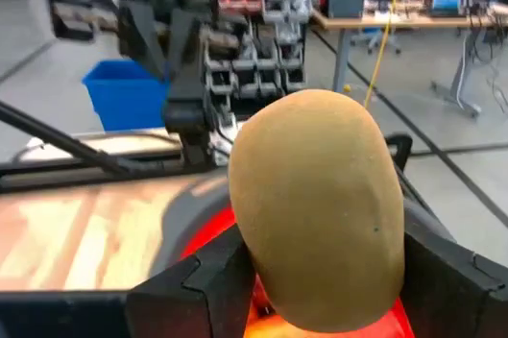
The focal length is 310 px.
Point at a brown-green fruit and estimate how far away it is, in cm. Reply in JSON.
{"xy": [316, 211], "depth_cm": 7.7}
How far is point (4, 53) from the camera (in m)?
3.386
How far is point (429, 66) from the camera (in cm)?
380.0
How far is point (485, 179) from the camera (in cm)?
205.4
